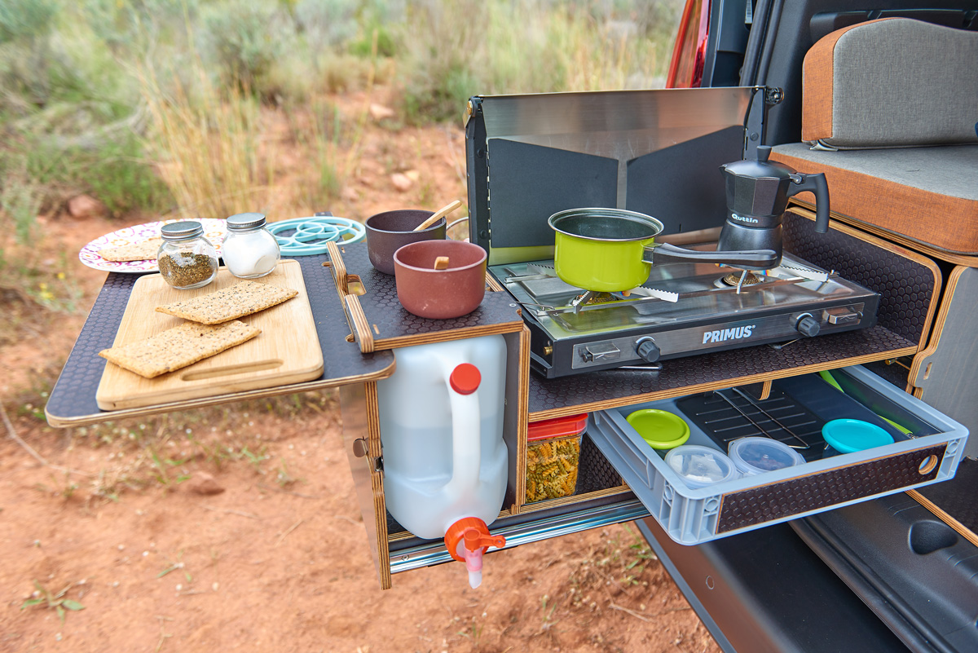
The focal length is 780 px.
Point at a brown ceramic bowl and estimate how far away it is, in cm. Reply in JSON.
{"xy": [440, 283], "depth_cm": 89.6}
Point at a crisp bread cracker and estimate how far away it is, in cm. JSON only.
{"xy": [179, 346], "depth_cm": 84.6}
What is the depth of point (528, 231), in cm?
121.9
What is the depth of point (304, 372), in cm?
81.4
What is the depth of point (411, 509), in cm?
99.4
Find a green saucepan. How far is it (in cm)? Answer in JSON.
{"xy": [626, 249], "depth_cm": 101.7}
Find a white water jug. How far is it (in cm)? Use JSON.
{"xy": [446, 443], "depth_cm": 97.3}
